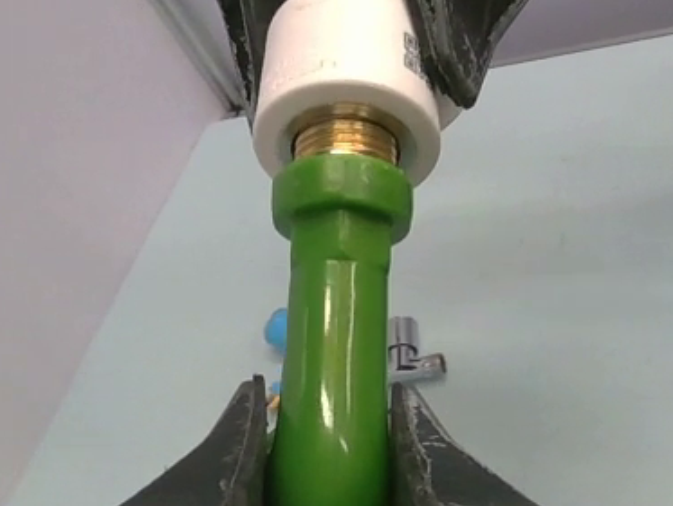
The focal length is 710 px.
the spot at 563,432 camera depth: 0.51 m
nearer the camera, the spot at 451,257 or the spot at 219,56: the spot at 451,257
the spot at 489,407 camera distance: 0.55 m
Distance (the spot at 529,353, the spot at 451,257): 0.14 m
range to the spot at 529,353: 0.56 m
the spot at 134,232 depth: 0.91 m
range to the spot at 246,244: 0.82 m
